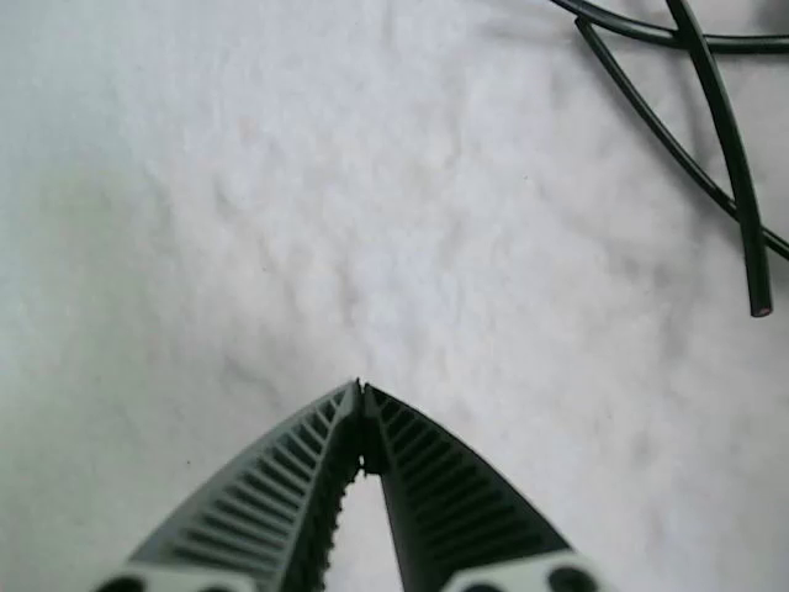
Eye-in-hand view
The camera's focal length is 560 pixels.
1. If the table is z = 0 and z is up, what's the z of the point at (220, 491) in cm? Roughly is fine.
Its height is 8 cm.
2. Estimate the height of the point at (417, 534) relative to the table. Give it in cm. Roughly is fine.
It's 8 cm up.
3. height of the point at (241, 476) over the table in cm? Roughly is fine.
Its height is 8 cm.
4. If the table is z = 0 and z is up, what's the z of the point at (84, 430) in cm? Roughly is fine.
It's 0 cm up.
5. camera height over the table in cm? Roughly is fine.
The camera is at 17 cm.
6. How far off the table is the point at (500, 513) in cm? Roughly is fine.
It's 8 cm up.
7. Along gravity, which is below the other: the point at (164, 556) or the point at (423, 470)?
The point at (423, 470) is lower.
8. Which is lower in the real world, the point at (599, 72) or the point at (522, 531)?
It's the point at (599, 72).
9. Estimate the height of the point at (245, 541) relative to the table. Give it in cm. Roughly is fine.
It's 9 cm up.
